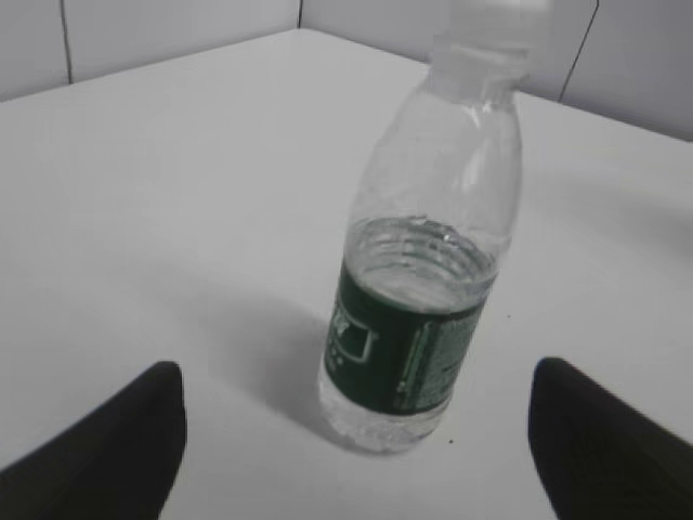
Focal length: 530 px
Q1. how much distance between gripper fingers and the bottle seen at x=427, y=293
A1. 0.058m

